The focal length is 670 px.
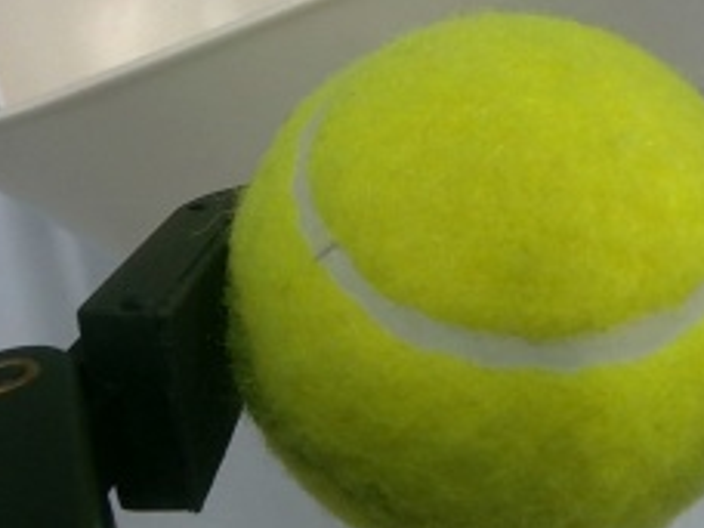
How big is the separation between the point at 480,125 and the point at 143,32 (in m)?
0.26

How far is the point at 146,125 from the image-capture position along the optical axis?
13.3cm

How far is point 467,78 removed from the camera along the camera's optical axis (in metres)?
0.07

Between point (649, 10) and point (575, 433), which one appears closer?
point (575, 433)

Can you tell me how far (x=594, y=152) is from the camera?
67 mm

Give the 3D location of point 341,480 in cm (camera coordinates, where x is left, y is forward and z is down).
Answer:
(0.1, 7.4, 2.3)

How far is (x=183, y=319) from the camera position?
0.08 meters

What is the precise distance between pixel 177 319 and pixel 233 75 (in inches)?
2.67

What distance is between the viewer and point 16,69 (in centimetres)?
21.4

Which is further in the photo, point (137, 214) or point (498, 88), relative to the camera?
point (137, 214)

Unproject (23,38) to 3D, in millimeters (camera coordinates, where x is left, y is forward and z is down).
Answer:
(106, 232, -74)

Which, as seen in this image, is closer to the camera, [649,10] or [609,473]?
[609,473]

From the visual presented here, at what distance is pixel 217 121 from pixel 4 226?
18.9 centimetres

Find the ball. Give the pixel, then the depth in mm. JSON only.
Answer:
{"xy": [504, 291], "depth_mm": 64}

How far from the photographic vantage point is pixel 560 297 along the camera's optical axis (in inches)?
2.50

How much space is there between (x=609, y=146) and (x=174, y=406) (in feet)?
0.18

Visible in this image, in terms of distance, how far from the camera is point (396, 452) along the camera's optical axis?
0.224 ft

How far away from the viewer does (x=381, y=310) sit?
6.8cm
